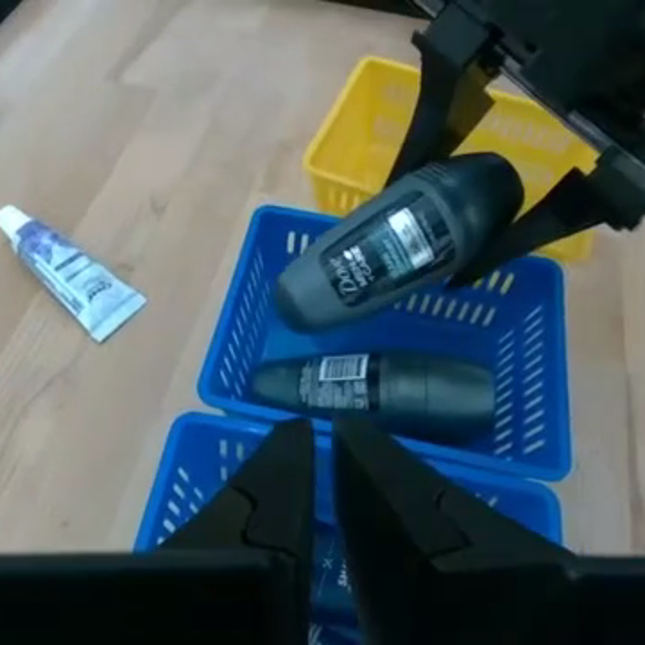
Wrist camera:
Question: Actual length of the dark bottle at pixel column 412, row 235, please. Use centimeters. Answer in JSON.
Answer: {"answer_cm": 11.4}

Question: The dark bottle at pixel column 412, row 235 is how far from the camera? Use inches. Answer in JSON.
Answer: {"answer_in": 9.0}

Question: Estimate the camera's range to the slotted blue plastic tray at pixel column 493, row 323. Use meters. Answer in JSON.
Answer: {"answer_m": 0.303}

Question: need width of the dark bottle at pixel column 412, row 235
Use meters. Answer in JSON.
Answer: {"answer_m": 0.040}

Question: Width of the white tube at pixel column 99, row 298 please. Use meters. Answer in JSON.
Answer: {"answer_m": 0.028}

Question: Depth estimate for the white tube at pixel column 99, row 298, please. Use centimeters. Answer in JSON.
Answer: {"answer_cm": 32.2}

